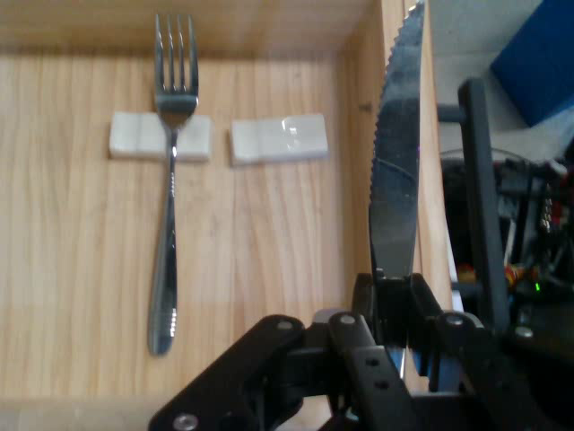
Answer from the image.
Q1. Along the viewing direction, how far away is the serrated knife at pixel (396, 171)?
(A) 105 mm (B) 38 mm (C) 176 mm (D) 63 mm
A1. (C) 176 mm

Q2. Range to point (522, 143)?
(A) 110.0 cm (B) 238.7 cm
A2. (A) 110.0 cm

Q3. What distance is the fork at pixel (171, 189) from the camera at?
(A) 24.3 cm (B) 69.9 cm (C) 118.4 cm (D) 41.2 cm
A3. (D) 41.2 cm

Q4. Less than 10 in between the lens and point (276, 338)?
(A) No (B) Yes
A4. (B) Yes

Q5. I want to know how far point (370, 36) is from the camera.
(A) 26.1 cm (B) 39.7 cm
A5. (B) 39.7 cm

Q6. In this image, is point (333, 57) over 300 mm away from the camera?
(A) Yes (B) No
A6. (A) Yes

